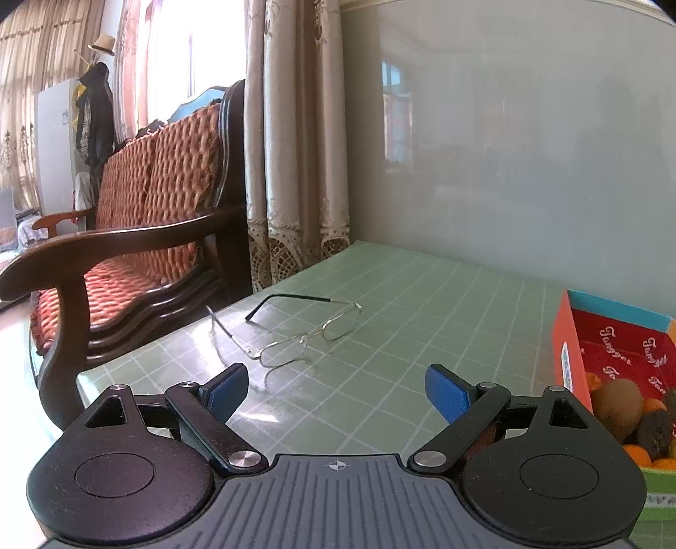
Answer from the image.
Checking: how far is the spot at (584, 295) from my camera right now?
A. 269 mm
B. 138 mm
A
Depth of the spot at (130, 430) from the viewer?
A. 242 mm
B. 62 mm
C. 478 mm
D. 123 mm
B
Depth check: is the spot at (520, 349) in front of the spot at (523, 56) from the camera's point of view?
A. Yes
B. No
A
